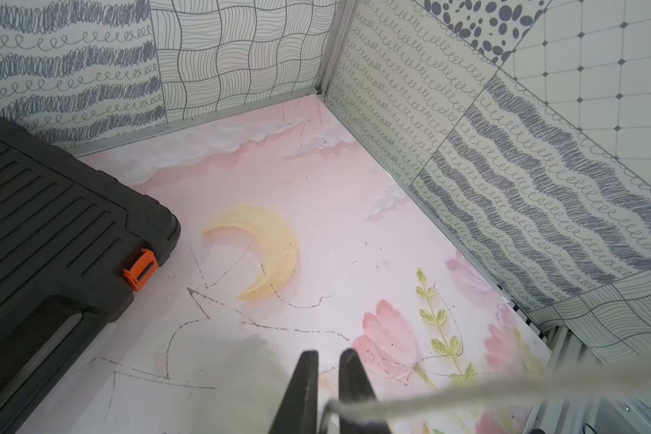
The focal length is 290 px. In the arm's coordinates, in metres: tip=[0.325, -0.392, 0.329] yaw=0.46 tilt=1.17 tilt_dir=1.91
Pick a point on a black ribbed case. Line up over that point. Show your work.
Black ribbed case: at (23, 229)
Where the gripper would land: (256, 427)
Offset right in the image ~ -0.271 m
Offset up in the image ~ 0.151 m
Image right, in the arm's axes = (cos(yaw), sin(yaw)) = (cos(0.46), sin(0.46)) = (0.896, 0.444)
Image up, in the arm's axes = (-sin(yaw), cos(yaw)) = (-0.444, 0.896)
Move = offset right * image right + offset up * image up = -0.271 * (0.896, 0.444) + 0.151 * (-0.444, 0.896) = (-0.310, 0.015) m
Target = tip + move = (0.325, -0.392) + (-0.310, 0.015) = (0.015, -0.377) m
Length of the move = sqrt((-0.310)**2 + 0.015**2) = 0.310 m
Lined up before the move (within 0.02 m)? 0.310 >= 0.02, so no
